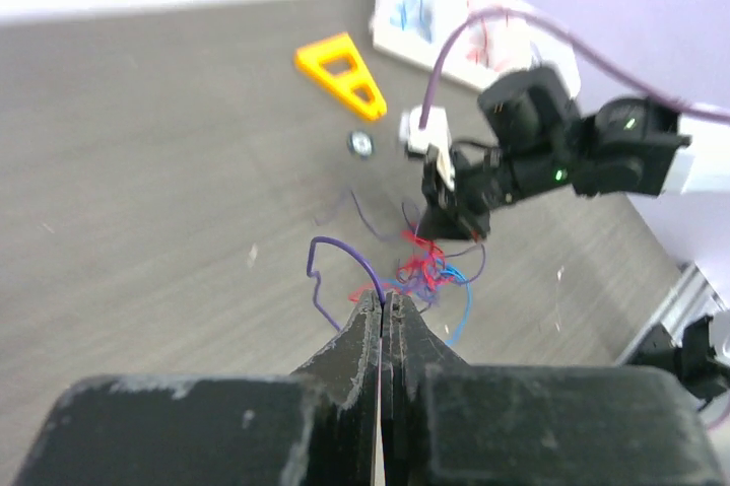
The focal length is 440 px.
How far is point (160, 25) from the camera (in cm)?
51.4
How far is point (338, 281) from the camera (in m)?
0.49
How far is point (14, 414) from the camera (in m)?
0.33
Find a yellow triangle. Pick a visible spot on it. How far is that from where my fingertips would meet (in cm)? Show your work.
Where the fingertips would meet: pixel (386, 297), depth ≈ 14.9 cm
Yellow triangle: pixel (349, 85), depth ≈ 59.4 cm
Ahead = object depth - fingertip depth = 59.4 - 14.9 = 44.5 cm
Right of the fingertips ≈ -6.0 cm
Down from the fingertips ≈ -23.2 cm
Distance = √(ahead² + right² + down²) = √(44.5² + (-6.0)² + (-23.2)²) = 50.5 cm
